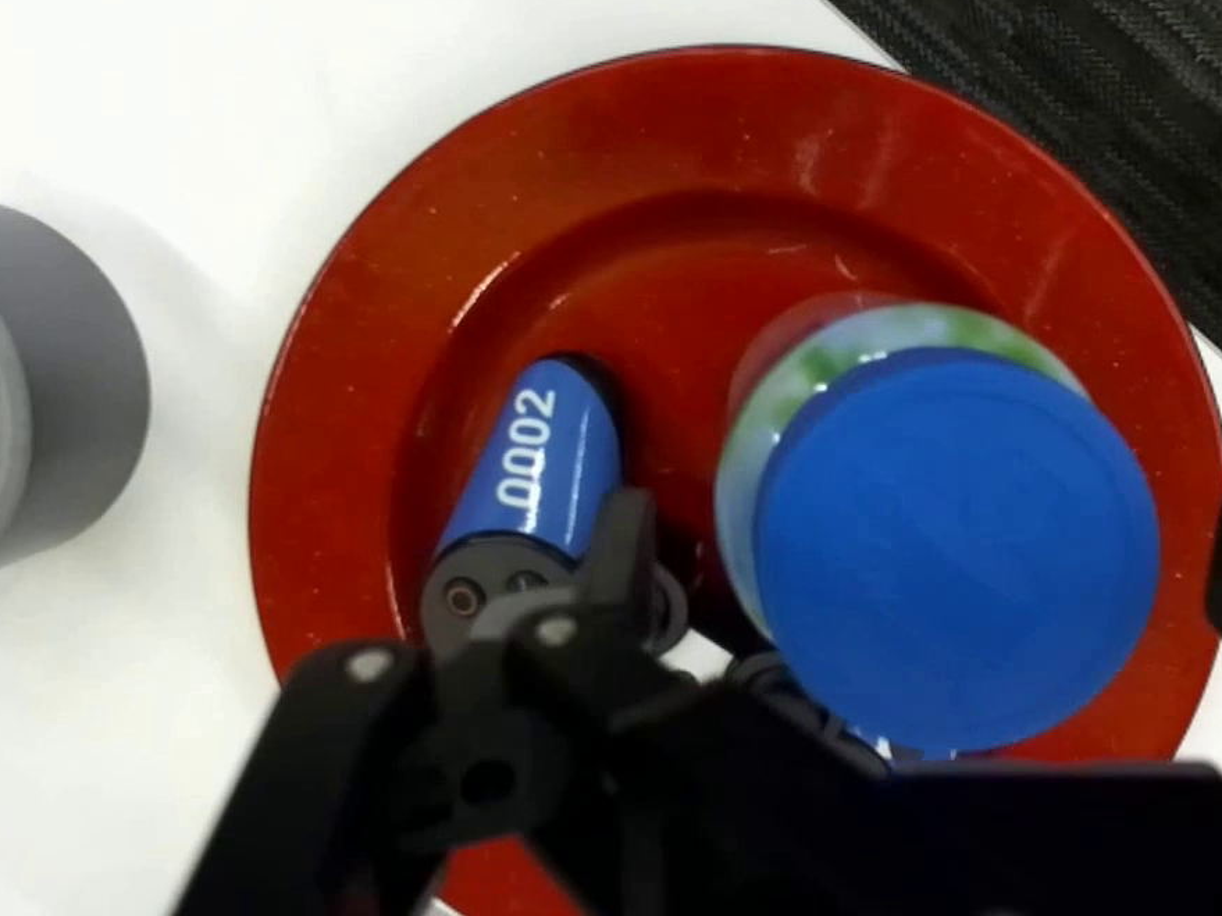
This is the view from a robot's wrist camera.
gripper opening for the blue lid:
58 millimeters
